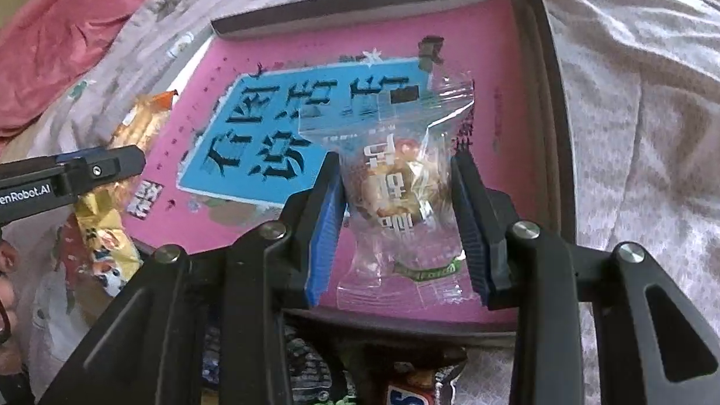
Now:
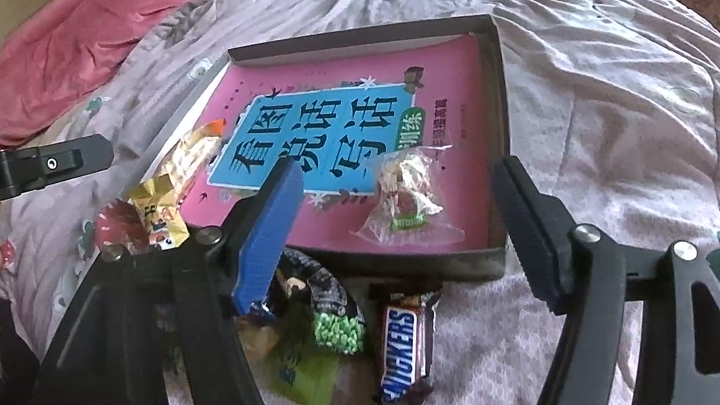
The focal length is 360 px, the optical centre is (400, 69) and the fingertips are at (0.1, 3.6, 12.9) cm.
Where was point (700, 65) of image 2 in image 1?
out of view
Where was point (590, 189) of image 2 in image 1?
[662, 208]
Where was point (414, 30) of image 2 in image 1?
out of view
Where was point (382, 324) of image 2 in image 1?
out of view
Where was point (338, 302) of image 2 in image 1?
[318, 387]
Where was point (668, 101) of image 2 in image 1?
out of view
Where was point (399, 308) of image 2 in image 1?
[405, 388]
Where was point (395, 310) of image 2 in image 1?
[398, 391]
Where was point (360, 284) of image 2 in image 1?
[354, 345]
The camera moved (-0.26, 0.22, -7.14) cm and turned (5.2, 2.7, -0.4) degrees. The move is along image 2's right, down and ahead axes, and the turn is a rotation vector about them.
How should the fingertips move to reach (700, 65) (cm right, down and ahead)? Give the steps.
In image 1: out of view, so can't triangulate
Estimated depth ≈ 22.0 cm
Right of the camera ≈ 24.8 cm
Down from the camera ≈ -0.3 cm
Offset = (right, down, depth) − fingertips = (24.8, -0.3, 22.0) − (0.1, 3.6, 12.9) = (24.7, -3.9, 9.1) cm
Is that point where the fingertips would close? no
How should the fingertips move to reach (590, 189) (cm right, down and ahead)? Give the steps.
In image 1: (662, 208)
Lens distortion: too large to triangulate
Estimated depth ≈ 19.7 cm
Right of the camera ≈ 12.1 cm
Down from the camera ≈ 7.6 cm
Offset = (right, down, depth) − fingertips = (12.1, 7.6, 19.7) − (0.1, 3.6, 12.9) = (12.0, 4.0, 6.8) cm
Is that point where the fingertips would close? no
